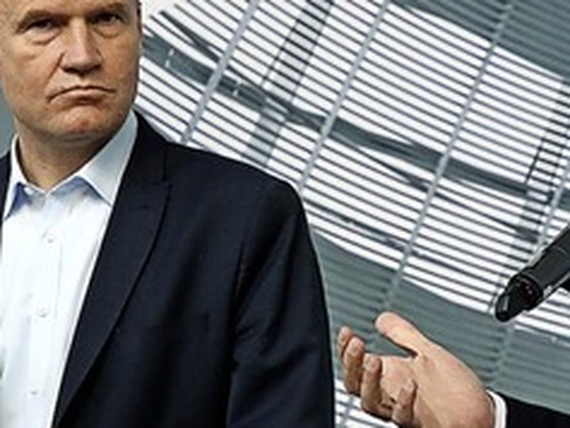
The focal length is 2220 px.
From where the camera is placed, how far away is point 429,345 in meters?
2.80

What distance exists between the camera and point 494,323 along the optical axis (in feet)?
14.2

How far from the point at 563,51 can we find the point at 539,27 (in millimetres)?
68

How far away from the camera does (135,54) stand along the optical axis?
3.16m

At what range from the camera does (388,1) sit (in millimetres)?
4478

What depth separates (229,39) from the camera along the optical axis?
457 cm

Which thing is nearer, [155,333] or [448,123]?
[155,333]

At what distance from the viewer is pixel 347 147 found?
445cm

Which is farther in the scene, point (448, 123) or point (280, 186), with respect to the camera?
point (448, 123)

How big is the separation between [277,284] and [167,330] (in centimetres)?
16

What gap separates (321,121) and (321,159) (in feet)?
0.27

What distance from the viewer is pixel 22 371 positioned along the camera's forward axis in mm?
3110

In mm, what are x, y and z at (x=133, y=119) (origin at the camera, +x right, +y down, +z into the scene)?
(-221, -139, 3278)

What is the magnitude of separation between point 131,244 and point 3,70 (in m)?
0.32

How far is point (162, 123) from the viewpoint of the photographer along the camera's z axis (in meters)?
4.55

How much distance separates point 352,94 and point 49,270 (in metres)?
1.42

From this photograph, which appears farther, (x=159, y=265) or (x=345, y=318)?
(x=345, y=318)

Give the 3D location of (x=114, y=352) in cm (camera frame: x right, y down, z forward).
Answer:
(-23, 19, 303)

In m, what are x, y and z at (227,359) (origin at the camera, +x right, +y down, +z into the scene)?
(-0.08, 0.20, 3.05)

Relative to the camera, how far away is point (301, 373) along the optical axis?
2995mm

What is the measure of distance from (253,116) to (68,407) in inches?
62.8
